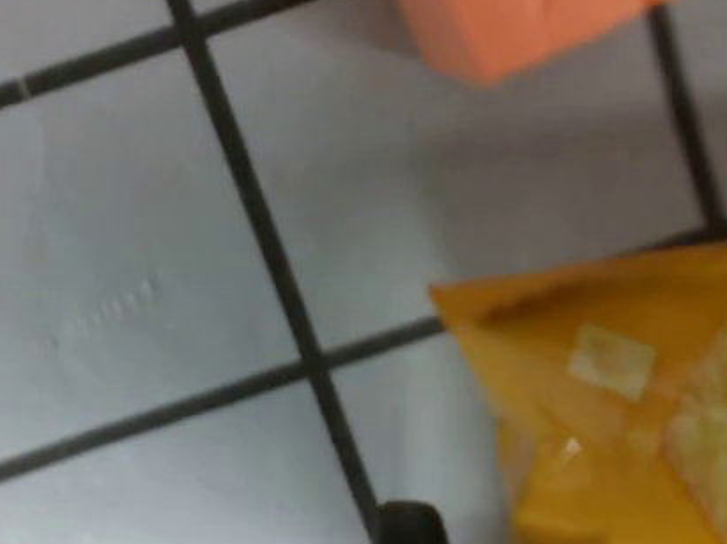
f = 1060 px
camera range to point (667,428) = 12.1 cm.
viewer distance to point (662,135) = 13.2 cm.
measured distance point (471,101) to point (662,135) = 2.4 cm.
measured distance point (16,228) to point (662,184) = 7.9 cm.
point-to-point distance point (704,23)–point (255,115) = 5.4 cm.
